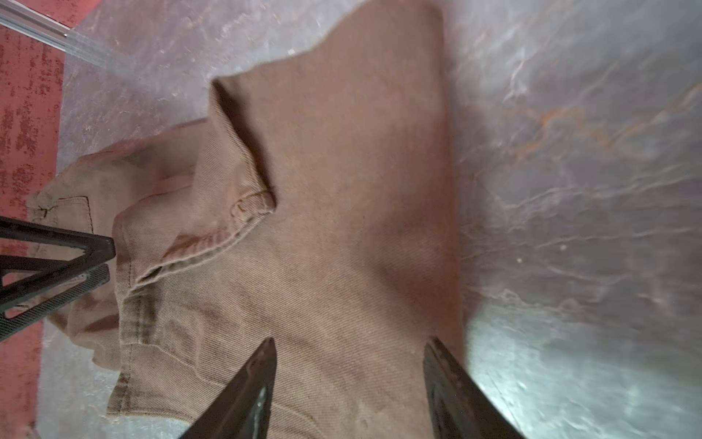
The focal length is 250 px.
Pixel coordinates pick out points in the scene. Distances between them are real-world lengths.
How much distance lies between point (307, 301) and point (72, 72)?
0.652 metres

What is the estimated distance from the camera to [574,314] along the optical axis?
111 millimetres

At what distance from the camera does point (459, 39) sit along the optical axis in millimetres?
140

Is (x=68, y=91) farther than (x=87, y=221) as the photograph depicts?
Yes

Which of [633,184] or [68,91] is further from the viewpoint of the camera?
[68,91]

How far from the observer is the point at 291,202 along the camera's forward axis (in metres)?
0.161

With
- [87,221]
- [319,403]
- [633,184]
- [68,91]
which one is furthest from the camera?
[68,91]

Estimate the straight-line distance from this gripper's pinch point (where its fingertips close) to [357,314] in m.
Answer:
0.047

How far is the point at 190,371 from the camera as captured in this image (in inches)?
7.61

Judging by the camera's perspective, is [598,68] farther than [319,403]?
No

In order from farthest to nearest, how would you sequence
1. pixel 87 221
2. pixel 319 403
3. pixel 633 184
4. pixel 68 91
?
pixel 68 91 > pixel 87 221 > pixel 319 403 > pixel 633 184

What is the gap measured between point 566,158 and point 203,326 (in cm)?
25.3

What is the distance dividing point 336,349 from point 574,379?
0.114 metres

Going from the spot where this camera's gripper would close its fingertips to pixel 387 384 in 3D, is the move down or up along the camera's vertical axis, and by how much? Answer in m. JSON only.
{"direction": "down", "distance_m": 0.033}

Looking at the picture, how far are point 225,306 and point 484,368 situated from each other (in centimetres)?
17.4

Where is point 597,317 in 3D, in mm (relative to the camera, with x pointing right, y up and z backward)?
(110, -43, -108)

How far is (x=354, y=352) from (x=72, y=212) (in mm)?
479

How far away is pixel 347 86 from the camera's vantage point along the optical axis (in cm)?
14.3

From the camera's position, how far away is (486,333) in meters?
0.127

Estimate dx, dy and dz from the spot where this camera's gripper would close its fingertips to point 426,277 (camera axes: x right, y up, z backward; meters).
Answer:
(0.043, 0.019, -0.034)

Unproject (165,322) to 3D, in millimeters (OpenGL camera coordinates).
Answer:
(-163, -92, -222)

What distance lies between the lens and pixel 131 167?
0.292 metres

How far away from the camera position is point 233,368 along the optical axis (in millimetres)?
176

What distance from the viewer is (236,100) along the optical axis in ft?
0.596

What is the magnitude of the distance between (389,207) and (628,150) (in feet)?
0.345

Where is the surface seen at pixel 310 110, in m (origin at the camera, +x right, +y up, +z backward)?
(-0.023, 0.061, -0.156)

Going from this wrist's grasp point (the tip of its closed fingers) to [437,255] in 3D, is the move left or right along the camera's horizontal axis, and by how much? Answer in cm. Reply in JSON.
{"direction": "right", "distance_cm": 4.8}
